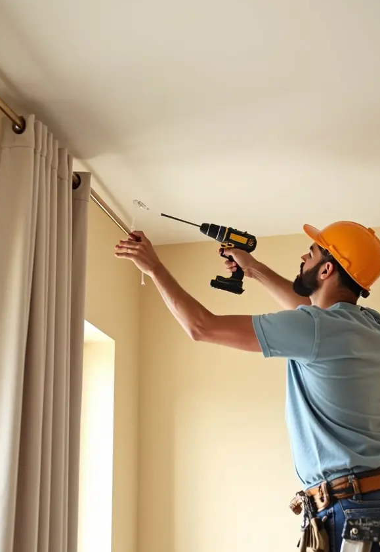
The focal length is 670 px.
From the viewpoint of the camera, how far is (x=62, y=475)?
2.00 meters

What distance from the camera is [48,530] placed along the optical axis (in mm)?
1898

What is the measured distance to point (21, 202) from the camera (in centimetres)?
197

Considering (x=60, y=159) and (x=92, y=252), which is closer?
(x=60, y=159)

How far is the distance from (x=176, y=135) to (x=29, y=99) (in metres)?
0.53

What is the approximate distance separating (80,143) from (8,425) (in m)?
1.14

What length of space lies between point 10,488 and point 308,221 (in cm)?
197

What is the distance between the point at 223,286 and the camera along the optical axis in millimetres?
2280

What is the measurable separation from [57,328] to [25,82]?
2.56ft

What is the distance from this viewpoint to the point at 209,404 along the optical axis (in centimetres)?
319

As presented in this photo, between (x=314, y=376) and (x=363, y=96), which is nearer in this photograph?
(x=314, y=376)

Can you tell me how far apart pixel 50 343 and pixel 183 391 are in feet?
4.35

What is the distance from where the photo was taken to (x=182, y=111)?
88.8 inches

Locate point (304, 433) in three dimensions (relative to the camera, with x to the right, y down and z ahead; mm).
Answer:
(314, 433, 1829)

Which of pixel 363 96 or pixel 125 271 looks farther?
pixel 125 271

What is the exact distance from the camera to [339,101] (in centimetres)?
222

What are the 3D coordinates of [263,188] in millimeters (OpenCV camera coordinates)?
(312, -372, 2830)

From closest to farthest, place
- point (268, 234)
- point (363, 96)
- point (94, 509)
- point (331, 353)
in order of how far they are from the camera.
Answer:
point (331, 353) → point (363, 96) → point (94, 509) → point (268, 234)

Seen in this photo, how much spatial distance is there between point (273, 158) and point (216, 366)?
1.12 meters

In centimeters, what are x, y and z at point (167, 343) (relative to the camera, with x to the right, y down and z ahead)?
(-12, 34, 333)

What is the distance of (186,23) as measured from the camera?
6.02ft

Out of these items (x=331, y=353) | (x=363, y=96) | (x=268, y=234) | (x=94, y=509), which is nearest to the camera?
(x=331, y=353)

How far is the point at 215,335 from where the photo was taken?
6.09 ft
